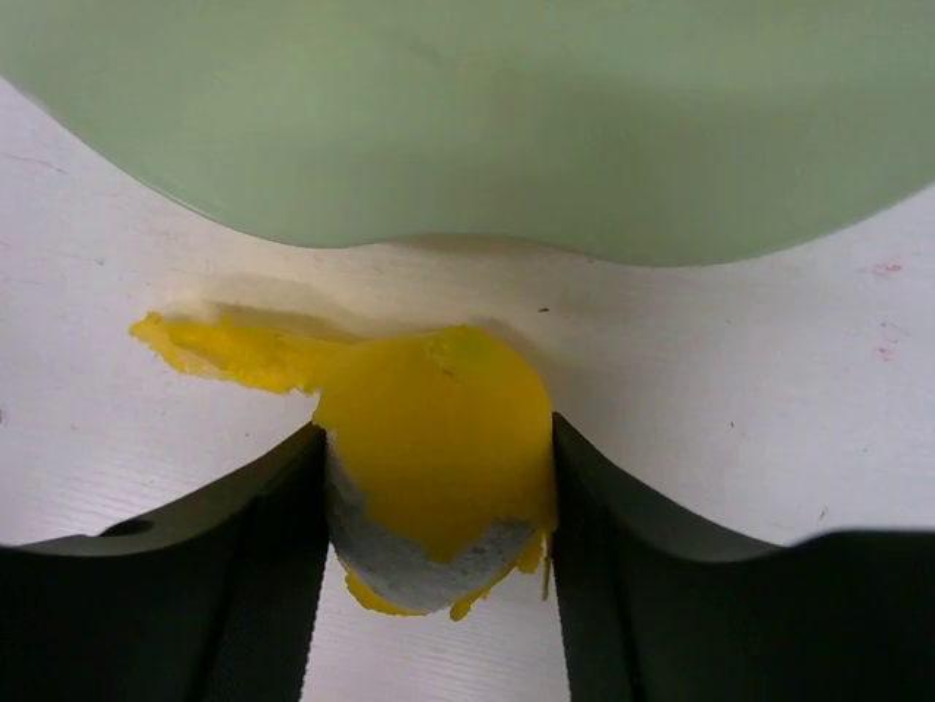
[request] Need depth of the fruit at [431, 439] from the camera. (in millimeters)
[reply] around 119 mm
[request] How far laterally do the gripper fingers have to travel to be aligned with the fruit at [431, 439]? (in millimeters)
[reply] left 1 mm
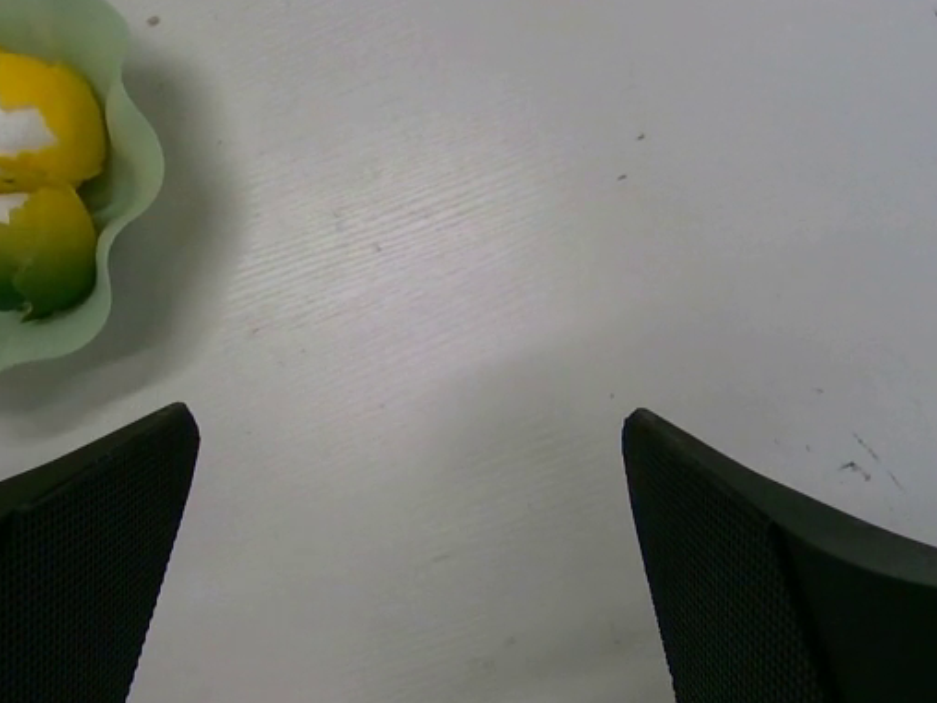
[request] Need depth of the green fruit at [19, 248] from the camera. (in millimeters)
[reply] around 326 mm
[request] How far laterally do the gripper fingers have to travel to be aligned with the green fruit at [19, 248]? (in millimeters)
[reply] left 185 mm
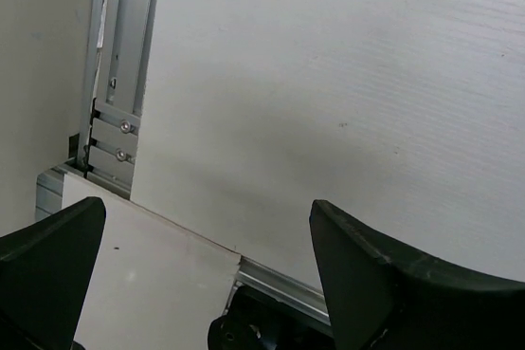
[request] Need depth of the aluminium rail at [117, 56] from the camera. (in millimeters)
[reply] around 321 mm
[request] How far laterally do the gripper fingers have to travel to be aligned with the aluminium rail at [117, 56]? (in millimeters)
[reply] left 84 mm
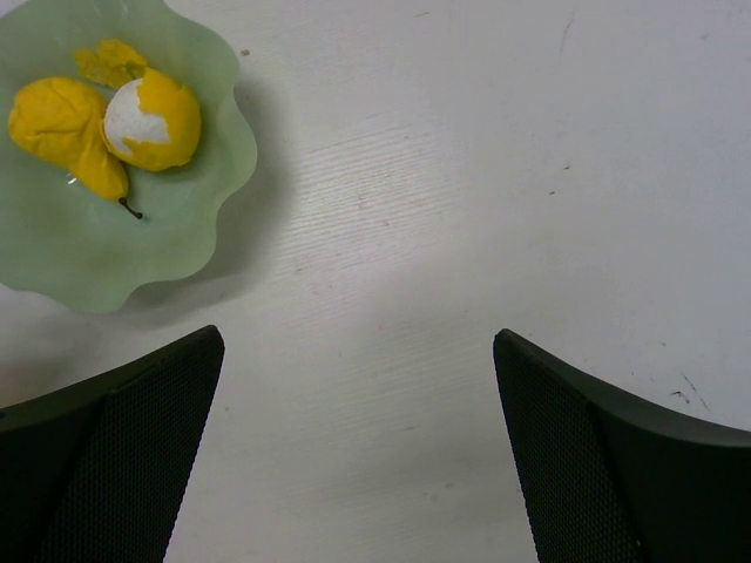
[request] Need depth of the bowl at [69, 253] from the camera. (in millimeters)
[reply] around 339 mm
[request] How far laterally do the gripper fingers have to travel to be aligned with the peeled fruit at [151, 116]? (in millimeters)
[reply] left 148 mm
